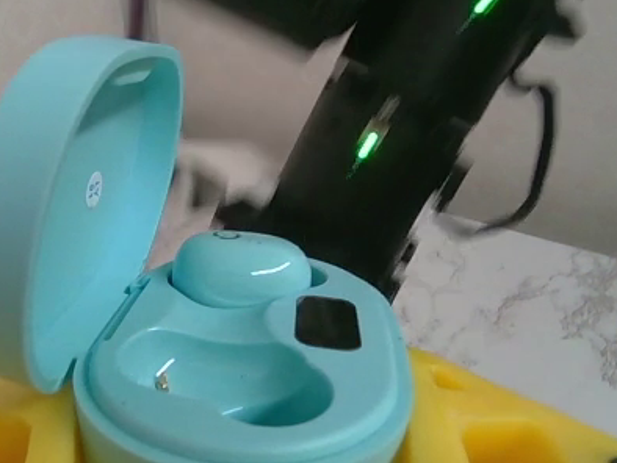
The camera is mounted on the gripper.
[request] With sorted(objs, key=lambda o: -o.x), would the empty well appear before or after a detection at the image's centre column?
[a] before
[b] after
[reply] b
[request] In a left-right mirrored copy of this photo, which side shows the empty well, left or right?
[a] right
[b] left
[reply] a
